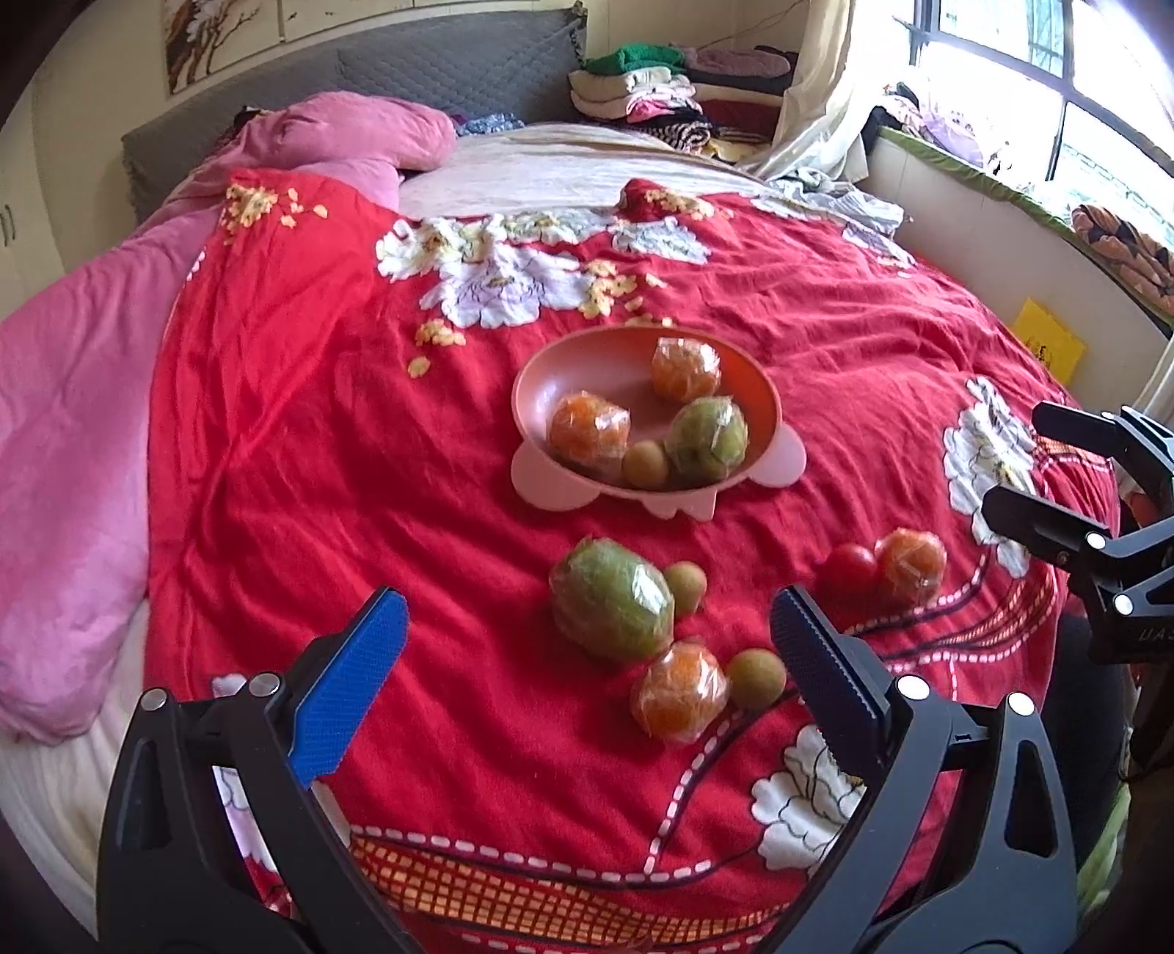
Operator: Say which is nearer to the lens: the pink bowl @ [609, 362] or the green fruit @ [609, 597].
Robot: green fruit
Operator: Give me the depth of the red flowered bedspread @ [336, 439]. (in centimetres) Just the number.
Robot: 24.9
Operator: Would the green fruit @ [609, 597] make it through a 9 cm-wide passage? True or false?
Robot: True.
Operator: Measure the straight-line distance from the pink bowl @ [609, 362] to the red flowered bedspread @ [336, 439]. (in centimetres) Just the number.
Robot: 18.0
